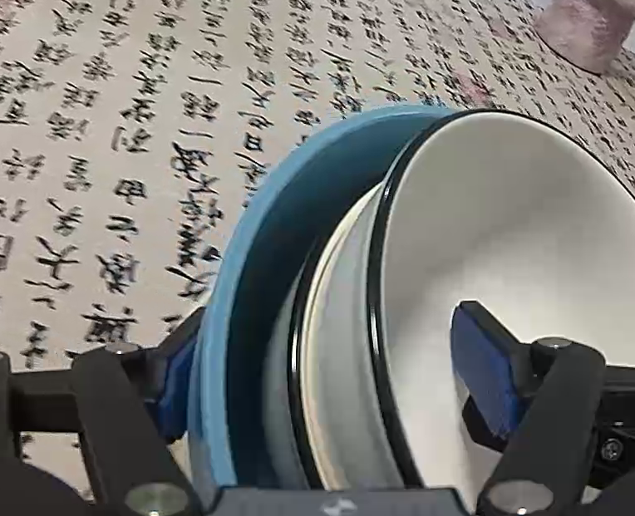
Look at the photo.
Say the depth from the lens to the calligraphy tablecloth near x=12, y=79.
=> From where the picture was taken, the calligraphy tablecloth near x=12, y=79 is about 0.313 meters away.
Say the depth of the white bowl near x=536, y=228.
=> From where the picture was taken, the white bowl near x=536, y=228 is about 0.173 meters away.
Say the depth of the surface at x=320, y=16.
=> From where the picture was taken, the surface at x=320, y=16 is about 0.506 meters away.
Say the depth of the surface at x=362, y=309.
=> From where the picture was taken, the surface at x=362, y=309 is about 0.111 meters away.
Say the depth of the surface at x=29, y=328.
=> From where the picture was taken, the surface at x=29, y=328 is about 0.232 meters away.
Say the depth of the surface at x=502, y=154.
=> From where the picture was taken, the surface at x=502, y=154 is about 0.157 meters away.
